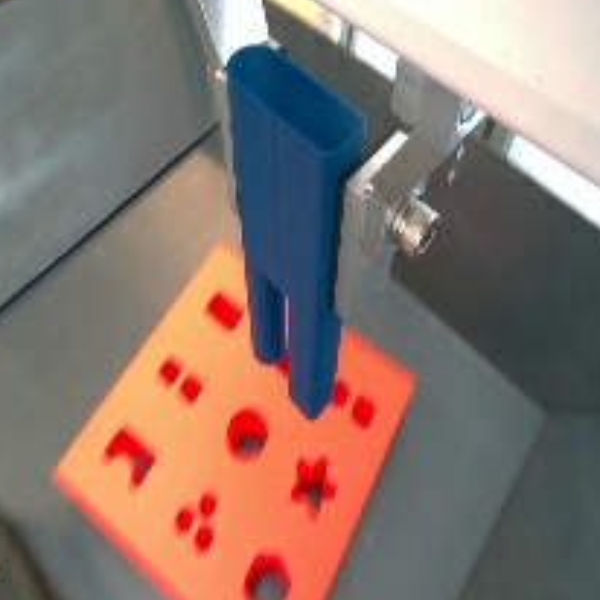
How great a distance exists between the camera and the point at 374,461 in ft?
1.27

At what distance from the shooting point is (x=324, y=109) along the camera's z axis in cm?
11.0

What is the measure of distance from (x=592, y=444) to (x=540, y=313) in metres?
0.10

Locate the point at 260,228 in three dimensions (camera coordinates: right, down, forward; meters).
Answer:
(-0.012, -0.016, 0.134)

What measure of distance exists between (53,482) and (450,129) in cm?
44.1

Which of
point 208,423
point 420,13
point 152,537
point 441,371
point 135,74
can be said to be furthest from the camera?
point 135,74

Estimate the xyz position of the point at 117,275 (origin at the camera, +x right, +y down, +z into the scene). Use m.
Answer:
(-0.212, -0.021, 0.522)

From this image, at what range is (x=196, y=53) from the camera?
2.052ft

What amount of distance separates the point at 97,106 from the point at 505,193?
466 millimetres

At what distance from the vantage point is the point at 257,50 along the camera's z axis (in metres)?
0.12

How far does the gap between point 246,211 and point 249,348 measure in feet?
0.99

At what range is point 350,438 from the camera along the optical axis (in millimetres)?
395

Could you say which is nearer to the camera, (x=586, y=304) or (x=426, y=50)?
(x=426, y=50)

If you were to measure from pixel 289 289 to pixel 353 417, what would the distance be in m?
0.29

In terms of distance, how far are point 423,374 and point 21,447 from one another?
409mm

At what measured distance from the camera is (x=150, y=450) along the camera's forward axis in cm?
38.2

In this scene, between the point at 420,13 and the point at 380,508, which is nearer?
the point at 420,13

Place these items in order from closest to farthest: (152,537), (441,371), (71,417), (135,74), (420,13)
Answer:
(420,13) < (152,537) < (71,417) < (441,371) < (135,74)

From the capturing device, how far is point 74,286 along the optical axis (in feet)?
1.68

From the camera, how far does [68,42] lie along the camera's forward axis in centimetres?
53.7

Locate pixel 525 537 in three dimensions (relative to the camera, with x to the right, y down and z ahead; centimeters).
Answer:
(19.3, 15.3, 38.8)

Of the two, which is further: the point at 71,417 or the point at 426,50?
the point at 71,417

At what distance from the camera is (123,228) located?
55.4 cm
